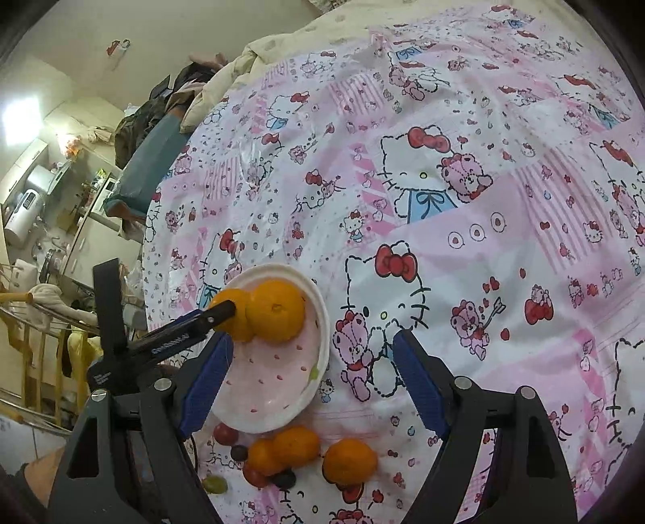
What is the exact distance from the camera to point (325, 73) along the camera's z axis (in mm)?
437

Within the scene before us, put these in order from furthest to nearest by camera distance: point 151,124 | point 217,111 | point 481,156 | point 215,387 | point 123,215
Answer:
point 151,124 > point 217,111 > point 123,215 > point 481,156 > point 215,387

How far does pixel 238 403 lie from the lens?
0.253 meters

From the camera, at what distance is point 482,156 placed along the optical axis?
0.185m

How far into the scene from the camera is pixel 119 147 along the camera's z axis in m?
0.630

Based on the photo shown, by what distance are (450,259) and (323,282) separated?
0.131m

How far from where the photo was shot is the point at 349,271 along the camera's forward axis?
246 mm

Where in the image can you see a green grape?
[214,484]

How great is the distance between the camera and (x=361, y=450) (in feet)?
0.529

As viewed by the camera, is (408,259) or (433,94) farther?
(433,94)

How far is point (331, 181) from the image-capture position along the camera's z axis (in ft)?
1.013

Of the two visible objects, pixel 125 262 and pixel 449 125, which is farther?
pixel 125 262

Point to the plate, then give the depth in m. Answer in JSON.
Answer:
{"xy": [274, 387], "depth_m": 0.252}

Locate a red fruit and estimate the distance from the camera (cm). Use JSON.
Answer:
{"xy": [226, 433], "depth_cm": 23.8}

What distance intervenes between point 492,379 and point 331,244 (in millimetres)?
209

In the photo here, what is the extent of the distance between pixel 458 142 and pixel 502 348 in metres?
0.211

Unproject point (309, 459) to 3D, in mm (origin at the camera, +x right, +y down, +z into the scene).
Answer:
(-3, 173, 177)

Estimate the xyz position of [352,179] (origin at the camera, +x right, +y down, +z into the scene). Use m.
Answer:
(0.048, -0.109, 0.291)

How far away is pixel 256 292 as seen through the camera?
0.254 meters

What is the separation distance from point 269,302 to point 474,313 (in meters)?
0.188
